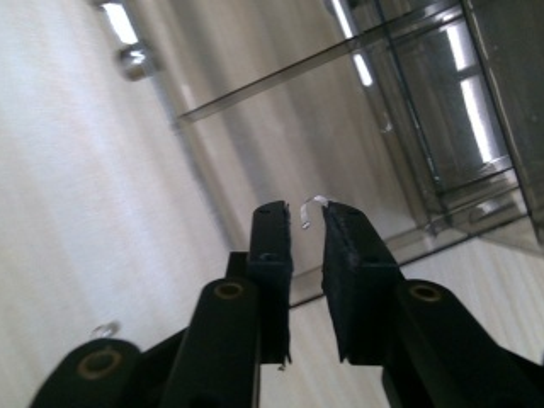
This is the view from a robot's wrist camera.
the surface at (60, 342) depth (from camera)	7 inches
3D dist the surface at (70, 303) to the surface at (194, 113)	4 inches
sensor-to-surface at (313, 249) distance	7 inches
depth to the surface at (434, 223)	7 inches
